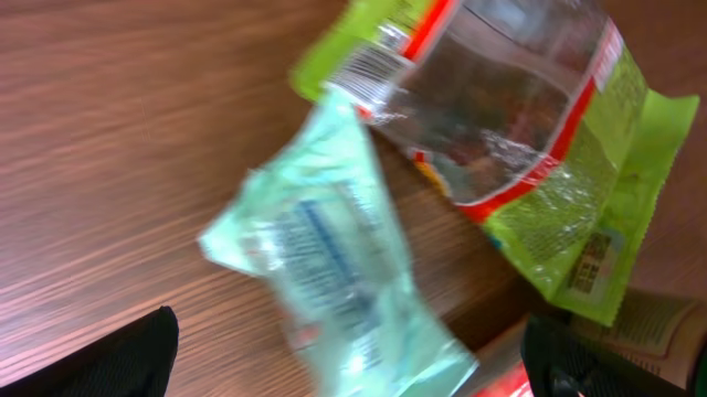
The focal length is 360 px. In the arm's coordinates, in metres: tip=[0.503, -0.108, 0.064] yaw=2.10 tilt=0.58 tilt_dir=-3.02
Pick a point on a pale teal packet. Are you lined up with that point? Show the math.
Pale teal packet: pixel (305, 233)
Where the gripper would land: (328, 305)
Error right in the picture ≈ -0.007 m
Error up in the picture ≈ 0.025 m
Picture right, in the arm's axes = (cos(yaw), sin(yaw)) = (cos(2.10), sin(2.10)) = (-0.505, 0.863)
Picture up, in the arm's axes = (-sin(yaw), cos(yaw)) = (-0.863, -0.505)
Move = error right · picture right + error up · picture up = -0.007 · (-0.505, 0.863) + 0.025 · (-0.863, -0.505) = (-0.018, -0.019) m
New position = tip + move = (0.503, -0.108) + (-0.018, -0.019) = (0.485, -0.127) m
Distance to move = √((-0.018)² + (-0.019)²) = 0.026 m
Lined up (within 0.02 m)? 0.026 ≥ 0.02, so no
